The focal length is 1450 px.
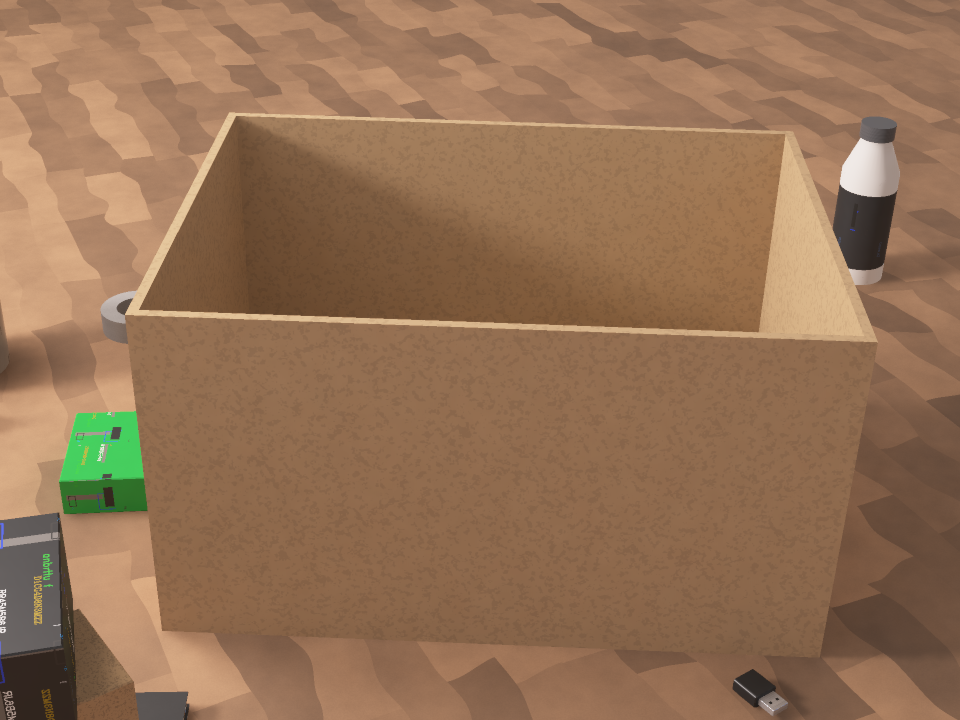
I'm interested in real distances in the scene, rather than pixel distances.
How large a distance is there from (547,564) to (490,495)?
0.059 metres

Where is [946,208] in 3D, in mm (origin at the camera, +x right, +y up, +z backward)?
(467, 152, -1449)

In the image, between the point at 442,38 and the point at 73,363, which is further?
the point at 442,38

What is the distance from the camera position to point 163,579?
0.864 metres

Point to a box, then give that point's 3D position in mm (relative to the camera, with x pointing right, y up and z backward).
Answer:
(103, 465), at (-256, -72, -985)

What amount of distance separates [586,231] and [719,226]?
0.097 metres

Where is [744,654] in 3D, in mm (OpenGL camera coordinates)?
(160, -178, -877)

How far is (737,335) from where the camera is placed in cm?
76.7

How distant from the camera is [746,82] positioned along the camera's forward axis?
5.765 ft

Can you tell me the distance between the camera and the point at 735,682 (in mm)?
845

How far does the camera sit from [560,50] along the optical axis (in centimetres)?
184.6

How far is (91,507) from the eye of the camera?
3.222ft

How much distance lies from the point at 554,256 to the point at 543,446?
29.5cm

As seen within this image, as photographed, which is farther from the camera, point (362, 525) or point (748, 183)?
point (748, 183)

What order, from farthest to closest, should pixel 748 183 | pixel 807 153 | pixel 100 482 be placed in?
pixel 807 153, pixel 748 183, pixel 100 482

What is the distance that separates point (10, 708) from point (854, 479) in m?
0.624

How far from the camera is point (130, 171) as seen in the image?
1486mm

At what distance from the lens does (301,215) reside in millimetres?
1063

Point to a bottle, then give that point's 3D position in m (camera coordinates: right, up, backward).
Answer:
[867, 200], at (0.337, 0.139, -1.260)
